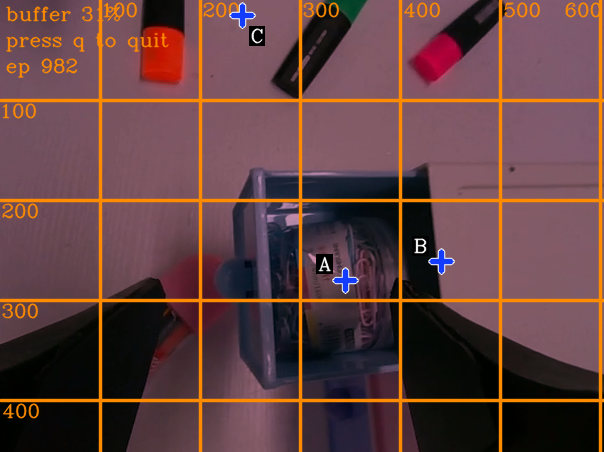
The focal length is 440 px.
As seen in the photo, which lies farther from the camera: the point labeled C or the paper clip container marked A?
The point labeled C.
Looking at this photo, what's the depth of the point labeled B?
15.9 cm.
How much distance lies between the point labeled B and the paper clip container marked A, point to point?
3.6 cm.
